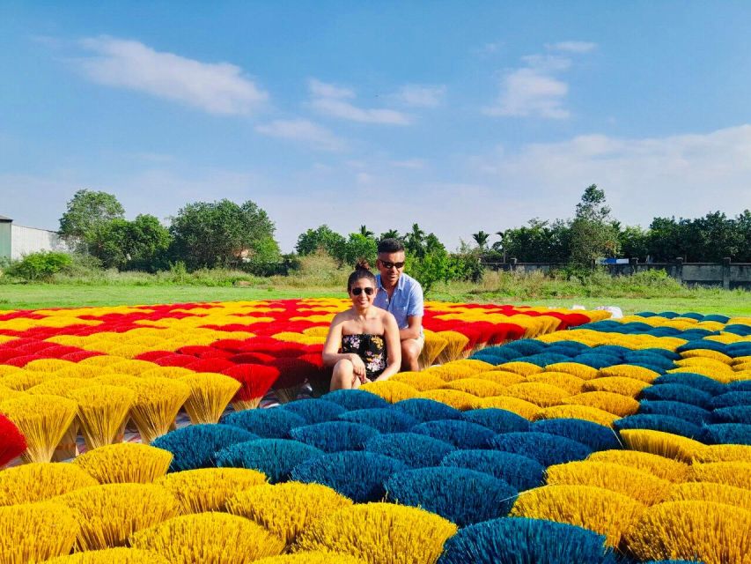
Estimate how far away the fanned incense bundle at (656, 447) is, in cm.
264.8
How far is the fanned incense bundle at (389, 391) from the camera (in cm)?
379.3
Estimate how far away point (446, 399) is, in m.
3.547
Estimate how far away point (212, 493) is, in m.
2.125
